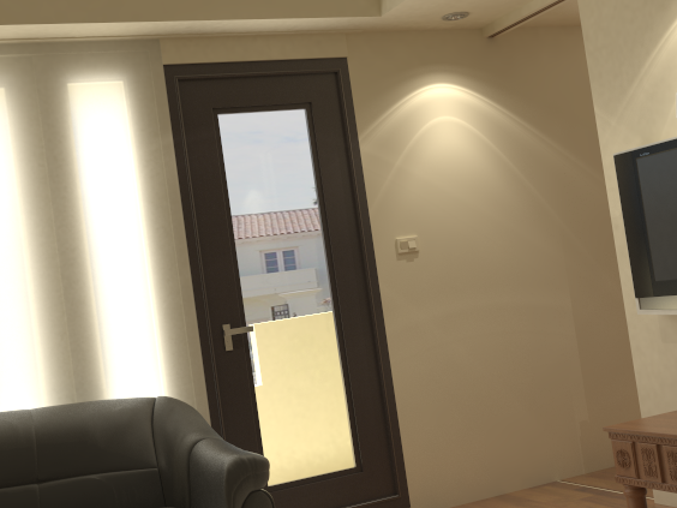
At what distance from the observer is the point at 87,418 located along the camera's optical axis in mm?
4646

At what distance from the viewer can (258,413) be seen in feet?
17.7

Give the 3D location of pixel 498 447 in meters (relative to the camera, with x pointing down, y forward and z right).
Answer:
(1.06, 5.87, 0.88)

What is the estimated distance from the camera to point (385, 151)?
5.74 meters

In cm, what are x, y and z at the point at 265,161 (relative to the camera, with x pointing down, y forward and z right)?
(-48, 553, -38)

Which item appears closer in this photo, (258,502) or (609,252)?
(258,502)

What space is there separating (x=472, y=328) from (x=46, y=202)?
2.36m

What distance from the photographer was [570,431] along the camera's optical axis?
19.9ft

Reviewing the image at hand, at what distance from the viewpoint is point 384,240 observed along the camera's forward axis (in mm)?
5697

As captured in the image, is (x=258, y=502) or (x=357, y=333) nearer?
(x=258, y=502)

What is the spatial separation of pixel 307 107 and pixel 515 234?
1402 millimetres

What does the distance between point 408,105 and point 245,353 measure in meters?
1.63

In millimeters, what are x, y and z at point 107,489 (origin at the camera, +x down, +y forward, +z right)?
(996, 4561, -978)

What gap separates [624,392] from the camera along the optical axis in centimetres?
623

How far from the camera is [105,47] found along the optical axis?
5.17 m

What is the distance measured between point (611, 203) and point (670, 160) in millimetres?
612

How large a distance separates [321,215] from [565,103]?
171 centimetres

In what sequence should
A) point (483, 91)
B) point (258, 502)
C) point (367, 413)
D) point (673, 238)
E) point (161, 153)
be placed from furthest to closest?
point (483, 91)
point (367, 413)
point (161, 153)
point (673, 238)
point (258, 502)

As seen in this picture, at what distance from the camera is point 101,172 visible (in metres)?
5.12

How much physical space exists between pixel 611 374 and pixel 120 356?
2.87 m

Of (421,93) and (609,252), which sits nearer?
(421,93)

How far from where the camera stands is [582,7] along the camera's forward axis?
5195 millimetres

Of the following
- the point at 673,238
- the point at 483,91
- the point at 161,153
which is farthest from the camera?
the point at 483,91
